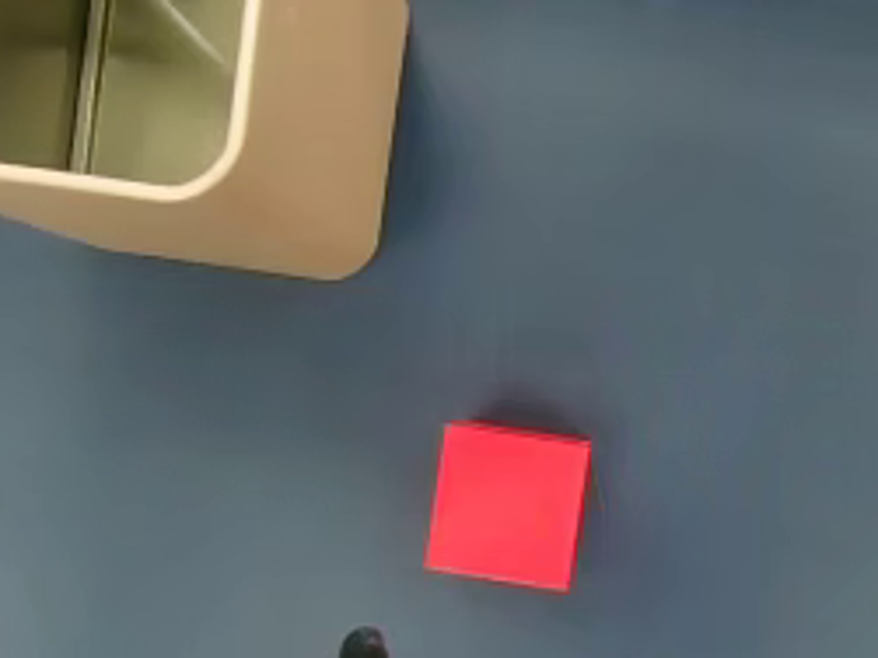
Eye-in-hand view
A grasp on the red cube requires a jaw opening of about 0.03 meters.
